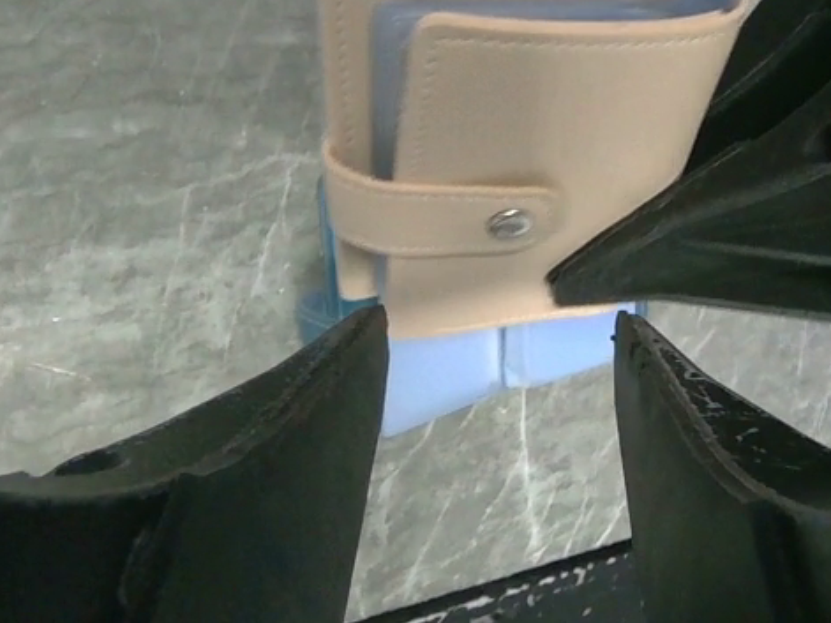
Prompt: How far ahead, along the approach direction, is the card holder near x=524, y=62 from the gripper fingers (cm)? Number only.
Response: 2.7

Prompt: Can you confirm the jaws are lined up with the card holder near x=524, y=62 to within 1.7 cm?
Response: No

